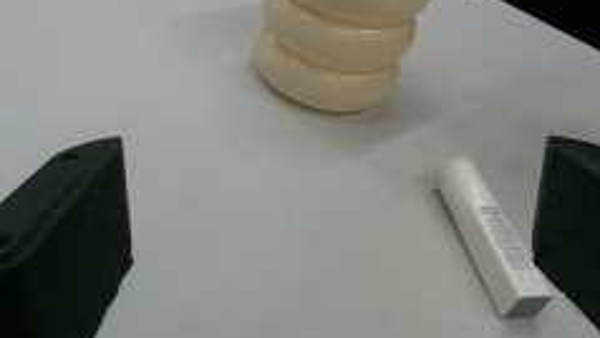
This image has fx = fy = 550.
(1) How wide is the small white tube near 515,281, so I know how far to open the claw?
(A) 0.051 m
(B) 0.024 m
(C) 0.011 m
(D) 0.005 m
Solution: (B)
